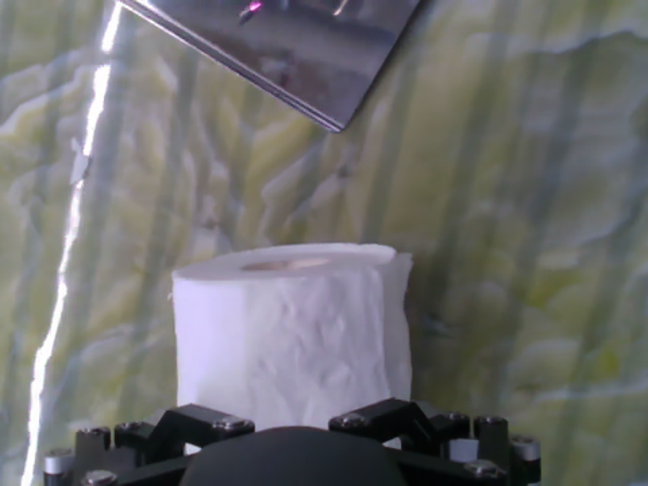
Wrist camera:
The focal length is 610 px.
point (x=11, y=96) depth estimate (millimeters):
360
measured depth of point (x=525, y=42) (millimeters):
306
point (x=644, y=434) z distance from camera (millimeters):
309
